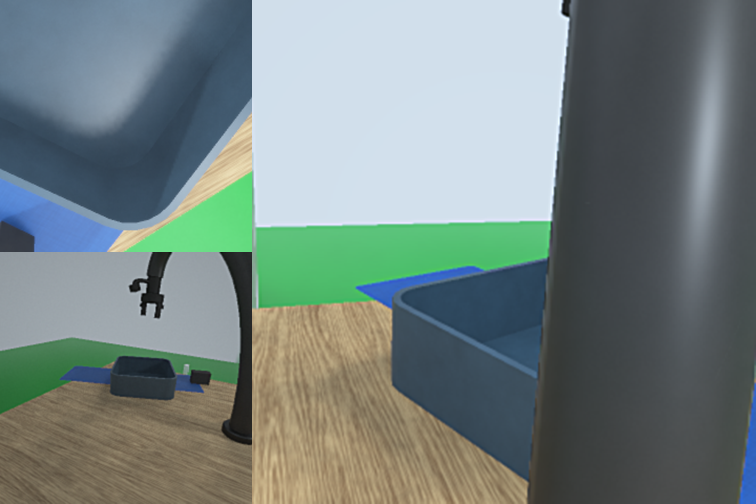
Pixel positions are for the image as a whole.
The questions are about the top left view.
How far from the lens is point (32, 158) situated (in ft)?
1.141

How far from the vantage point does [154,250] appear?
1682 millimetres

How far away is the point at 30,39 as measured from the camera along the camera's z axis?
349 mm

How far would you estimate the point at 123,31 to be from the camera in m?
0.359

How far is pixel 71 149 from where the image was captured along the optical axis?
399mm

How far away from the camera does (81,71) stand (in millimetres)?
368

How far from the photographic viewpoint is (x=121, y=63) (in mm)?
370

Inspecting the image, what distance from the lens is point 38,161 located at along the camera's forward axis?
0.349 meters
